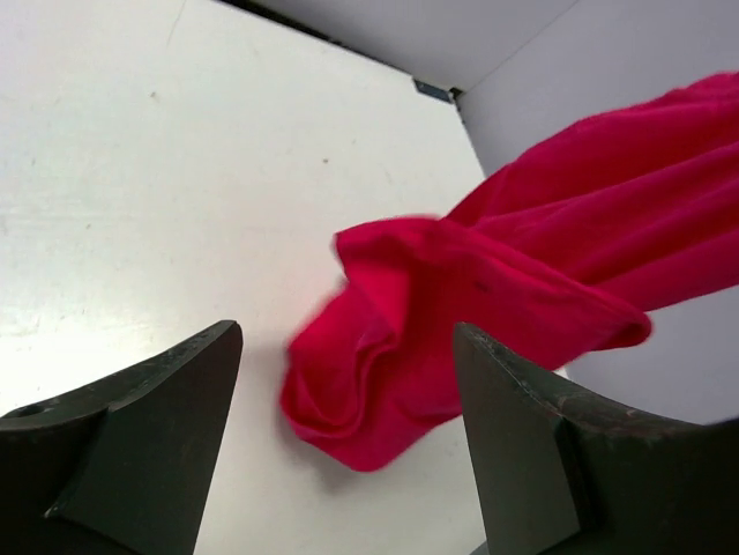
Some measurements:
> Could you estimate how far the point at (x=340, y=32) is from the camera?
About 720mm
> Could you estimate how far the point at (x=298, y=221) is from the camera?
About 506mm
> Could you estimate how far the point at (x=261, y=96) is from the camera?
About 544mm
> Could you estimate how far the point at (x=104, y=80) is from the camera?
About 418mm
